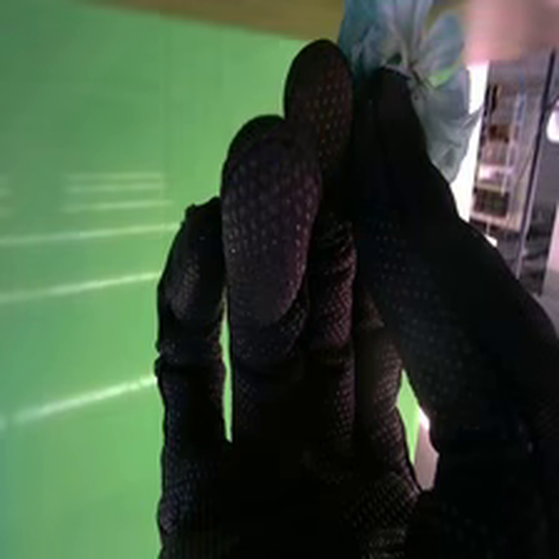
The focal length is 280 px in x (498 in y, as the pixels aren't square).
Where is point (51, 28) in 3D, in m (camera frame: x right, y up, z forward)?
(-0.241, 0.146, 0.292)

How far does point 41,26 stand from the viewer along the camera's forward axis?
0.947 feet

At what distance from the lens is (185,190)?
1.235 feet

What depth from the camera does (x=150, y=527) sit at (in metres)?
0.45

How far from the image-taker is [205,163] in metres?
0.38

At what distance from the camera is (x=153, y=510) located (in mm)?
442

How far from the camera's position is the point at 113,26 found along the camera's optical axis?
1.028 ft

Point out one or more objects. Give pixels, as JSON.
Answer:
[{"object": "pale blue flower", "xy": [437, 76]}]

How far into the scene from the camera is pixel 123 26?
1.041 feet

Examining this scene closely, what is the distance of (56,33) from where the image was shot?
296 mm
